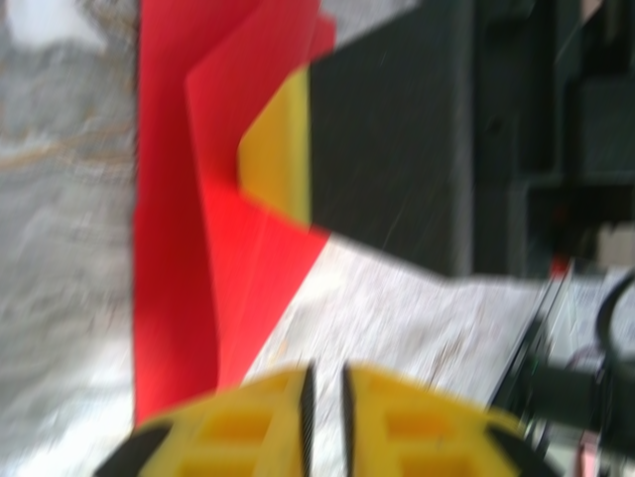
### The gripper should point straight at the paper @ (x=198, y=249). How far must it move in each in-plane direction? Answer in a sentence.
Move 4.3 centimetres left and 1.3 centimetres up.

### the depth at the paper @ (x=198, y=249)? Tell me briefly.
Estimated at 12.8 centimetres.

